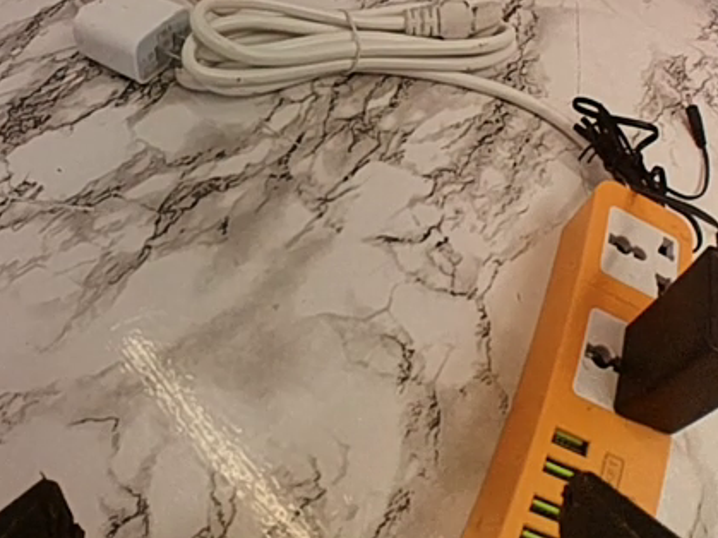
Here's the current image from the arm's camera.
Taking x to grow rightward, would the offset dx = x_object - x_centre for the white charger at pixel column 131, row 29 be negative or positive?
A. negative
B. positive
A.

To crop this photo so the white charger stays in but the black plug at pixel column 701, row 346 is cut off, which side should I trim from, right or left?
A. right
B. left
A.

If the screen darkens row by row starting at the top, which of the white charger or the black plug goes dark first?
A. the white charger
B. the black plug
A.

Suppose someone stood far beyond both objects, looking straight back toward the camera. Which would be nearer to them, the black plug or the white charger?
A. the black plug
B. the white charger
B.

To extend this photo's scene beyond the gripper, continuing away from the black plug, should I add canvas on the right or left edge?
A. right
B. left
B.

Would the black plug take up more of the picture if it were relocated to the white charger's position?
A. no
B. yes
A.

